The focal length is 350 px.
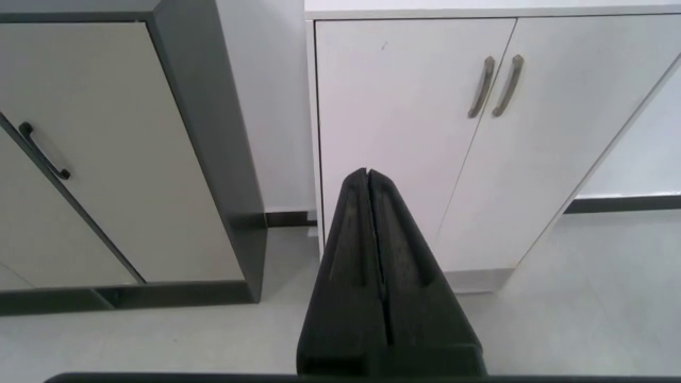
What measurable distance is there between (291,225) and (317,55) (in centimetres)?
82.5

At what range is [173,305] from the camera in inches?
40.07

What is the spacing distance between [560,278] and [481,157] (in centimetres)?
72.8

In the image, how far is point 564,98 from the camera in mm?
537

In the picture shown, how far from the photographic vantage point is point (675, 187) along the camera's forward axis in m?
1.23

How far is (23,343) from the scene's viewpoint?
956 millimetres

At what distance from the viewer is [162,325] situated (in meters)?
0.99

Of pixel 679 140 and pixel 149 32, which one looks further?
pixel 679 140

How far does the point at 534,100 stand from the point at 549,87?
2.6cm

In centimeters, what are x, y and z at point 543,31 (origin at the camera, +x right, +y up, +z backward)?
(26.8, 21.6, -45.3)

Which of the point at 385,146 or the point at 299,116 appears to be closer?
the point at 385,146

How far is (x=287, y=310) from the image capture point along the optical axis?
1026 mm

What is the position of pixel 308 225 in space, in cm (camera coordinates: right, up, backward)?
(-10.6, -9.9, -121.5)

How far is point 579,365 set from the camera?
3.072 ft

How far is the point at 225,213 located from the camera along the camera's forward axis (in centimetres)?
69.7

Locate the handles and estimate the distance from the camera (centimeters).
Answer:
(510, 85), 50.5 centimeters

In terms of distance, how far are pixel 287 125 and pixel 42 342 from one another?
90.5 cm

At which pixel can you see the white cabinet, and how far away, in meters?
[427, 117], 0.549 meters
